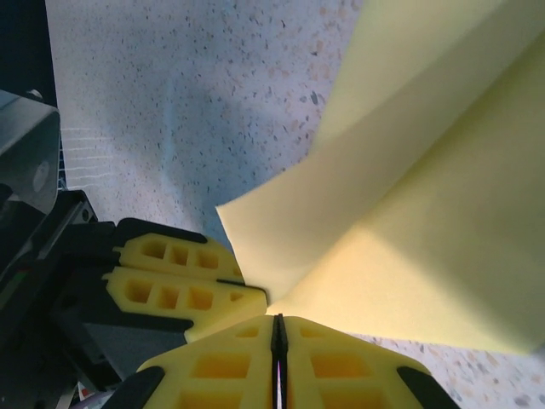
Operator: Measure how much further back the spot at column 149, row 87 is relative to the spot at column 35, row 118. I need it in inches. Format: JSON
Robot: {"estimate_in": 5.9}
Operator: What's the as-the-crow-flies distance from the spot at column 149, row 87 to the spot at column 298, row 308? I need it in inches. Format: JSON
Robot: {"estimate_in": 7.5}
Operator: Pick the farther one: the spot at column 298, row 308 or the spot at column 427, row 43. Format: JSON
Robot: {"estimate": "spot at column 298, row 308"}
Operator: Depth of the spot at column 387, row 209 from the viewer? I need it in inches. Format: JSON
Robot: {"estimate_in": 4.4}
